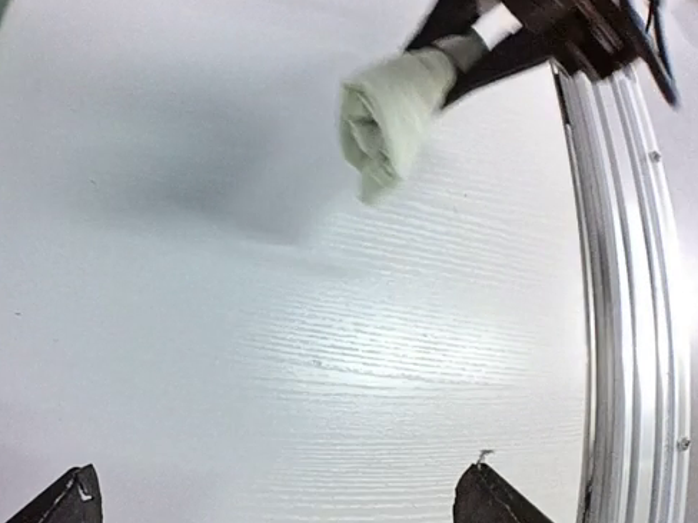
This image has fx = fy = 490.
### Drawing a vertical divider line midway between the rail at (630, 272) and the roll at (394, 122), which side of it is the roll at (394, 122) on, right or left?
left

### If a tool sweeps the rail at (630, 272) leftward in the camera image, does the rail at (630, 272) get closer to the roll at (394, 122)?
yes

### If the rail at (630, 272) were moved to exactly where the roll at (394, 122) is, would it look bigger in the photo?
yes

